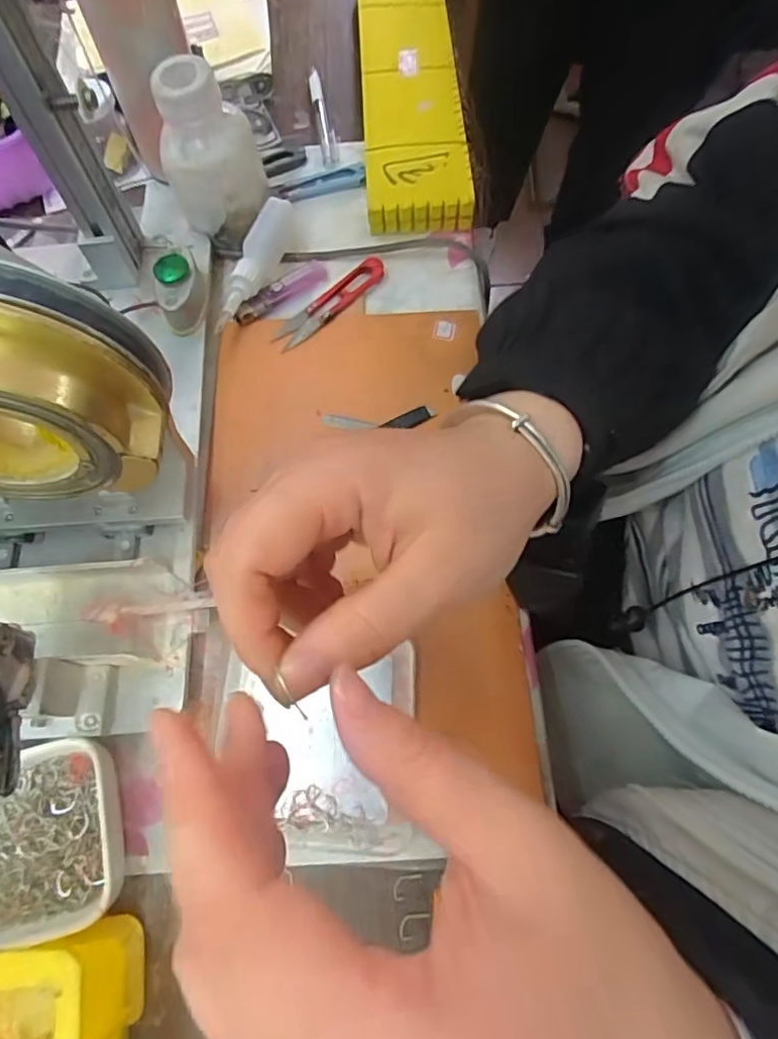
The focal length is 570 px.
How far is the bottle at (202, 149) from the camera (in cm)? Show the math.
Endpoints: (179, 54), (236, 246)
True span ≈ 14.0 cm
Span in pixels = √((236 − 179)² + (246 − 54)²) = 200 px
Distance = focal length × true span ÷ span in pixels = 570 × 14.0 ÷ 200 = 39.9 cm
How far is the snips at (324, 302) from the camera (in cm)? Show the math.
Endpoints: (282, 347), (384, 266)
True span ≈ 9.5 cm
Span in pixels = √((384 − 282)² + (347 − 266)²) = 130 px
Distance = focal length × true span ÷ span in pixels = 570 × 9.5 ÷ 130 = 41.7 cm
